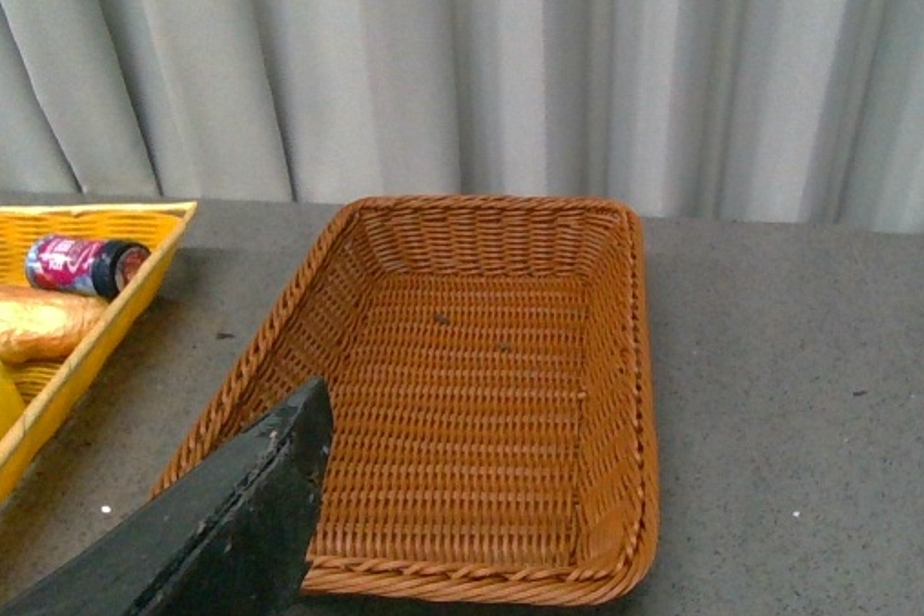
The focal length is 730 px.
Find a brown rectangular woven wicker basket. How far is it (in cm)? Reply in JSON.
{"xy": [463, 389], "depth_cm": 48.7}
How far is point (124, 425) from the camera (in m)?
0.48
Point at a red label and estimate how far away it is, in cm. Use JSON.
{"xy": [84, 266], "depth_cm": 55.8}
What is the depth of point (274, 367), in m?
0.45
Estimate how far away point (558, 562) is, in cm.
37.6
